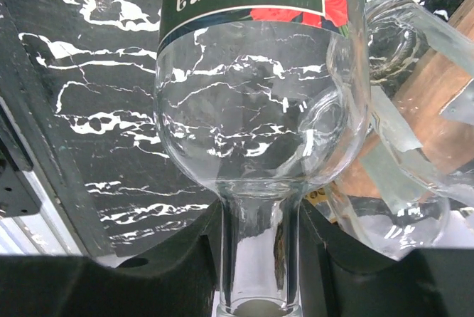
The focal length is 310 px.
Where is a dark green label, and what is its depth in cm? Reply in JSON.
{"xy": [207, 0], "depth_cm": 9.7}
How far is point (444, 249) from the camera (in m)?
0.03
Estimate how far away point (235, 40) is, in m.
0.09
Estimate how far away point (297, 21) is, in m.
0.10
